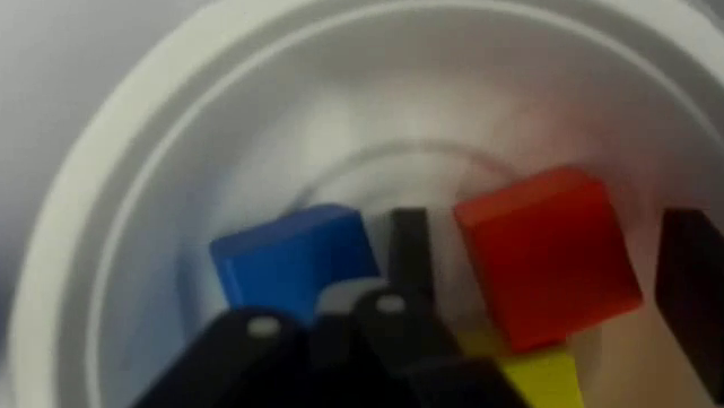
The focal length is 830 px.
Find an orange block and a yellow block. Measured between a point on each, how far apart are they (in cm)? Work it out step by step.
Orange block: at (538, 228), depth ~ 17.9 cm
Yellow block: at (538, 372), depth ~ 18.0 cm
Gap in the image plane ~ 3.1 cm
Depth gap = 18.0 - 17.9 = 0.1 cm
Straight-line distance = sqrt(gap in the image plane**2 + depth gap**2) = sqrt(3.1**2 + 0.1**2) = 3.1 cm
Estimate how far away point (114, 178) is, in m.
0.14
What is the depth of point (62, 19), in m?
0.20
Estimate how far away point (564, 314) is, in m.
0.18
